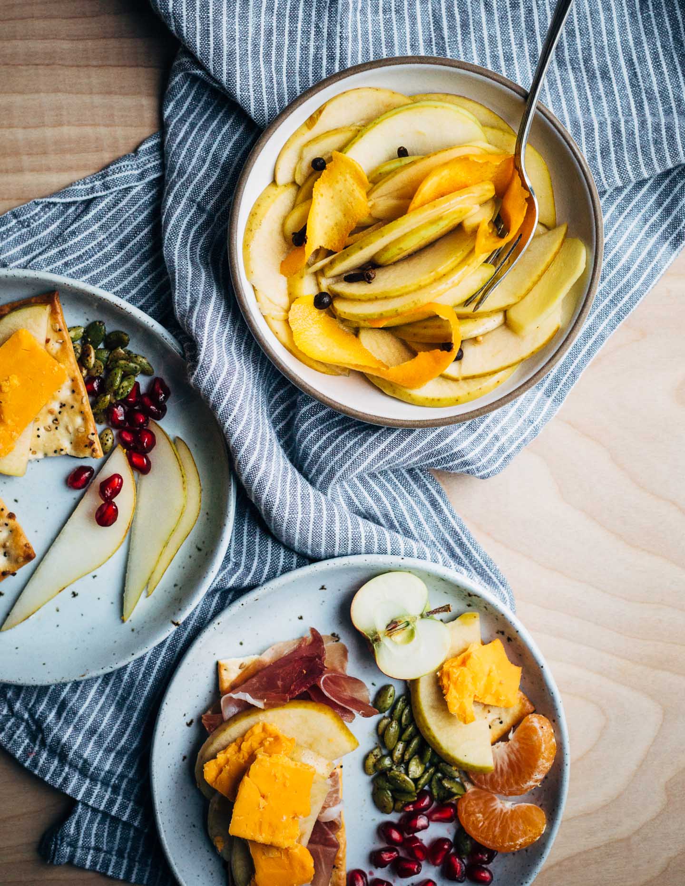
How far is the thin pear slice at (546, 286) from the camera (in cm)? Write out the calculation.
Edges: (583, 244), (512, 330)
Actual span ≈ 5.5 cm
Span in pixels = √((583 - 512)² + (330 - 244)²) = 112 px
Focal length ≈ 1370 px
Depth = focal length · actual span / span in pixels = 1370 · 5.5 / 112 = 67.3 cm
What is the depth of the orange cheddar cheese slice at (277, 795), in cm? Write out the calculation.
Edges: (284, 755), (260, 843)
Actual span ≈ 4.6 cm
Span in pixels = √((284 - 260)² + (843 - 755)²) = 91 px
Depth = focal length · actual span / span in pixels = 1370 · 4.6 / 91 = 69.3 cm
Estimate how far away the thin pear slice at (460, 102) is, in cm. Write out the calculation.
Edges: (412, 96), (514, 132)
Actual span ≈ 5.4 cm
Span in pixels = √((514 - 412)² + (132 - 96)²) = 108 px
Depth = focal length · actual span / span in pixels = 1370 · 5.4 / 108 = 68.5 cm
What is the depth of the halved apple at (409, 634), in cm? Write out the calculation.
Edges: (375, 576), (426, 674)
Actual span ≈ 5.8 cm
Span in pixels = √((426 - 375)² + (674 - 576)²) = 110 px
Depth = focal length · actual span / span in pixels = 1370 · 5.8 / 110 = 72.2 cm
